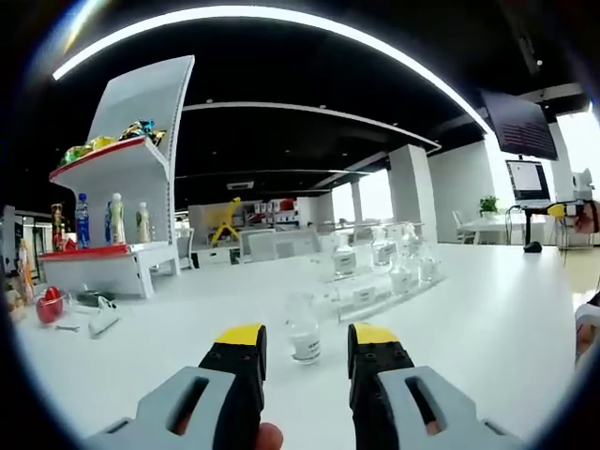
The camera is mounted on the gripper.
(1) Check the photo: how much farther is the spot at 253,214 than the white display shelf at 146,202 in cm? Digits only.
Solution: 480
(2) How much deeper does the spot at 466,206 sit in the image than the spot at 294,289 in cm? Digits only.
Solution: 327
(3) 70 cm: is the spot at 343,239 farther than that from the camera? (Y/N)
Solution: N
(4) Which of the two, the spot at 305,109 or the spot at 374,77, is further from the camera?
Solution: spot at 305,109
